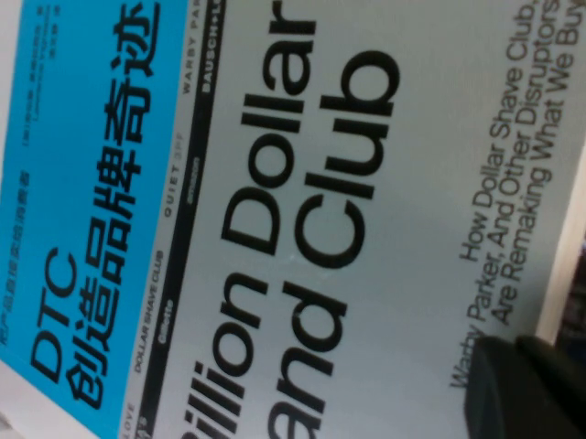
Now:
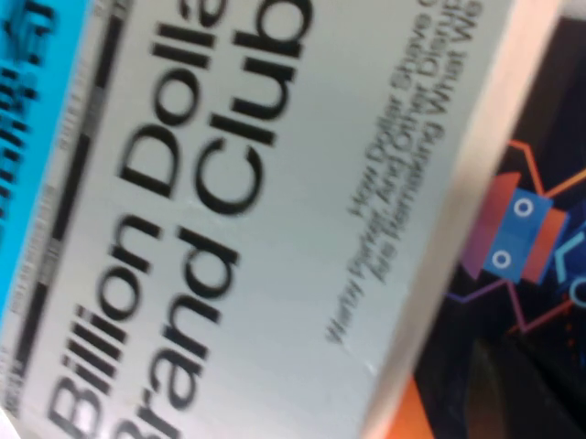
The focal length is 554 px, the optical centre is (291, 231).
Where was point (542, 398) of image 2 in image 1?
on the gripper
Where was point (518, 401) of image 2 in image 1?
on the gripper
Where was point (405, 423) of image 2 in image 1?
hidden
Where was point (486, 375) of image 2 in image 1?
on the gripper
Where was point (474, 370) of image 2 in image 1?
on the gripper
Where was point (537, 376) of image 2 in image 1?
on the gripper
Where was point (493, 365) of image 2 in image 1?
on the gripper
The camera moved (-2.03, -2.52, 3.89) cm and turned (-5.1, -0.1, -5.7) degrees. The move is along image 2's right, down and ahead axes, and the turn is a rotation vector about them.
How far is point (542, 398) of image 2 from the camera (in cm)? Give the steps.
Same point in image 1: it moves with the camera, so can't triangulate
Estimated depth ≈ 9.0 cm
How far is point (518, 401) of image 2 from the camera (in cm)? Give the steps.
Same point in image 1: it moves with the camera, so can't triangulate
Estimated depth ≈ 8.9 cm
